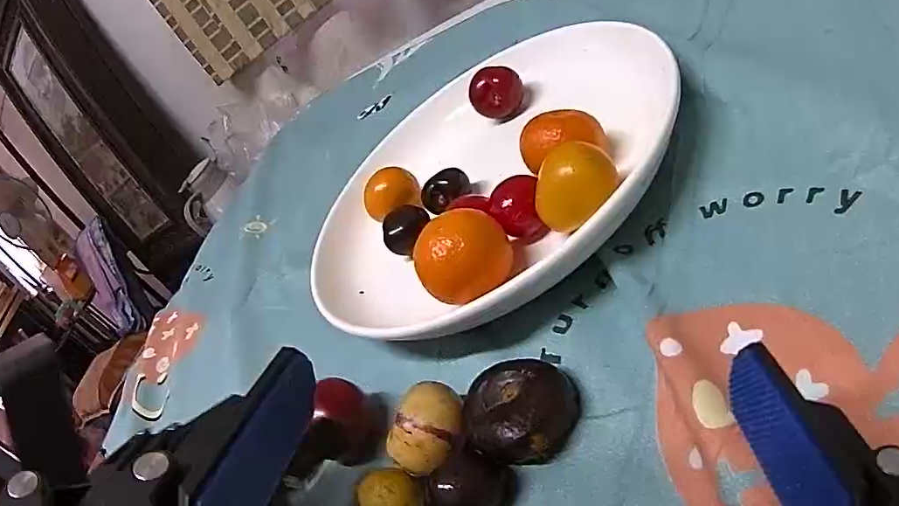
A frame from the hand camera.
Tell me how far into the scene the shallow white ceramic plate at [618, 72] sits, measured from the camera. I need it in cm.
roughly 32.5 centimeters
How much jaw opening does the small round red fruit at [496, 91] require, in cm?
roughly 3.8 centimeters
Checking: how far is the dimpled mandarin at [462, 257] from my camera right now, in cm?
roughly 23.7 centimeters
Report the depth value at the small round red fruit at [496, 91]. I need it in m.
roughly 0.366 meters
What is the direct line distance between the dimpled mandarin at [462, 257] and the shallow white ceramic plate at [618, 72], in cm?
roughly 16.2 centimeters
